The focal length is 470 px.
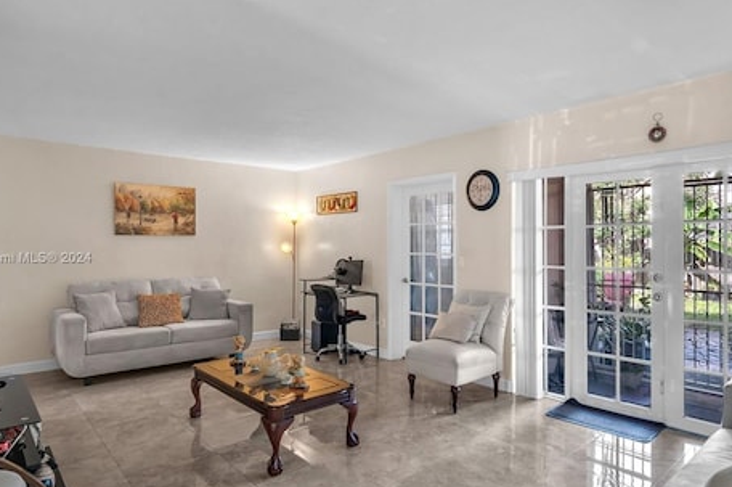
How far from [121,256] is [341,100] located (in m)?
3.44

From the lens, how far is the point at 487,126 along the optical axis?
4.16 metres

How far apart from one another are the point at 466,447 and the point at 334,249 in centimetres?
357

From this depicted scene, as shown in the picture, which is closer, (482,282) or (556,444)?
(556,444)

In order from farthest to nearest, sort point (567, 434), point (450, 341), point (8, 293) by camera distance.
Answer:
point (8, 293)
point (450, 341)
point (567, 434)

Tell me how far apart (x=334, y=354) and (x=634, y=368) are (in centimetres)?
327

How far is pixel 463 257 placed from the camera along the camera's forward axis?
14.5 ft

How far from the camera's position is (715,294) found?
9.76ft

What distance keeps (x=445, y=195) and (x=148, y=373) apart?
3513 mm

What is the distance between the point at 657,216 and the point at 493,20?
6.39 feet

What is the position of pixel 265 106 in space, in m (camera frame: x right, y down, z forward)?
(-0.76, -1.04, 3.74)

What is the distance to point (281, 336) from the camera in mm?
6315

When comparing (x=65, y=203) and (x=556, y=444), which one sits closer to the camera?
(x=556, y=444)

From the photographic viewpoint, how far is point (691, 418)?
3.02 m

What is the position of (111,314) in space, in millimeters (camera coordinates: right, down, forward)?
(-2540, 719, 4943)

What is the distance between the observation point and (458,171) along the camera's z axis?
4456 millimetres

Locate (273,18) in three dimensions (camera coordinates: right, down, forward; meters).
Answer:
(-0.43, -1.06, 2.31)

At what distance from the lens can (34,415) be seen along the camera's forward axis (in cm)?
234

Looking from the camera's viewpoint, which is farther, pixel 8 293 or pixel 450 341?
pixel 8 293

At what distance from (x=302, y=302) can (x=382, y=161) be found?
254 cm

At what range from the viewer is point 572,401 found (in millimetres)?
3685

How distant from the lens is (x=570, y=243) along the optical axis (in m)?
3.70

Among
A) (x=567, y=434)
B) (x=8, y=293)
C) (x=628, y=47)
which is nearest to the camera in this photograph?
(x=628, y=47)
